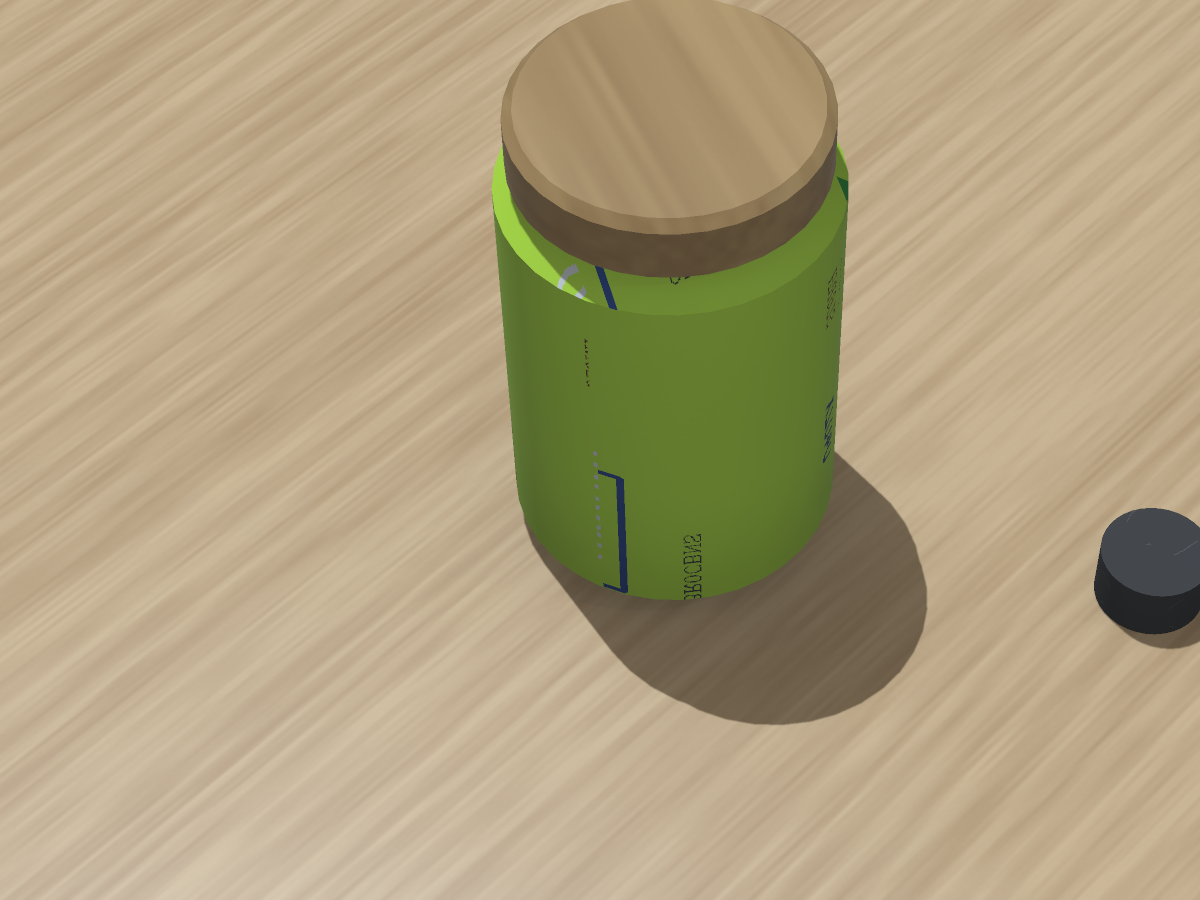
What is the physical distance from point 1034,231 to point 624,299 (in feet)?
0.543

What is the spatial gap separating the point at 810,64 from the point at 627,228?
5.1 centimetres

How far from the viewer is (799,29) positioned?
67.9cm

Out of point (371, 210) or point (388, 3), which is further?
point (388, 3)

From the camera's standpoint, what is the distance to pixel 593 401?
20.60 inches

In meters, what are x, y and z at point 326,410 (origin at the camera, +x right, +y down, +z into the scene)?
(-0.059, -0.009, 0.608)

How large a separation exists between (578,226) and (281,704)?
12.7cm

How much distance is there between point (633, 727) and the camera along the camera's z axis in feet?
1.819

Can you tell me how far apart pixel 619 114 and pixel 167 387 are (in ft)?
0.506

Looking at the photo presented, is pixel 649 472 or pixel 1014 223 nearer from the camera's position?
pixel 649 472

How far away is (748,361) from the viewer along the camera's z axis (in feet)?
1.685

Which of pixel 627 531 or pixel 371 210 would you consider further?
pixel 371 210

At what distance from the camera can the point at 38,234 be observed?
64.3 centimetres

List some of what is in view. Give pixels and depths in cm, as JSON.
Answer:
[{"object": "jar", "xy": [672, 293], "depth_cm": 49.9}]

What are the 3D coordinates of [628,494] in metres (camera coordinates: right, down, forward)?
(0.005, 0.009, 0.541)

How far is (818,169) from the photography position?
496 mm

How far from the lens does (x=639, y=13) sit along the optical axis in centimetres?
51.9

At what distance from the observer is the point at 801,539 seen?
1.871 ft
